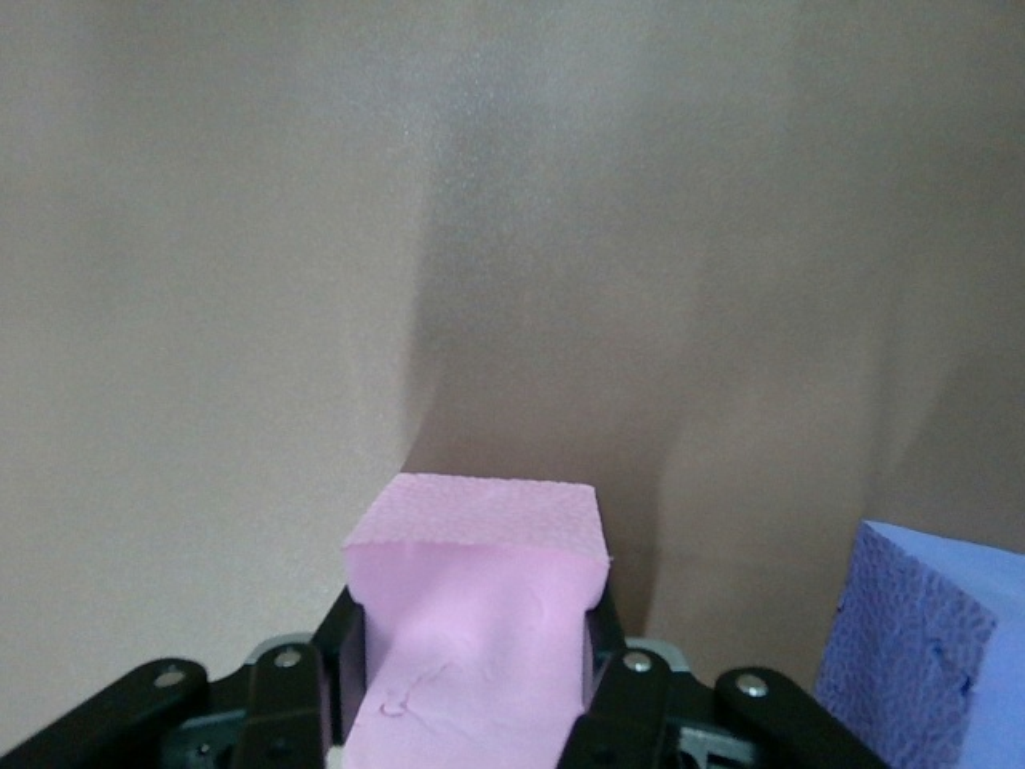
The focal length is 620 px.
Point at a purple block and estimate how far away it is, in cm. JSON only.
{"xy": [923, 664], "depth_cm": 14.7}
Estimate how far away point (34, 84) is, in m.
0.18
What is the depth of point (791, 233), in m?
0.17
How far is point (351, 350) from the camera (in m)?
0.19
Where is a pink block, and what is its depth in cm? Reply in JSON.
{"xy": [478, 575], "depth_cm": 13.4}
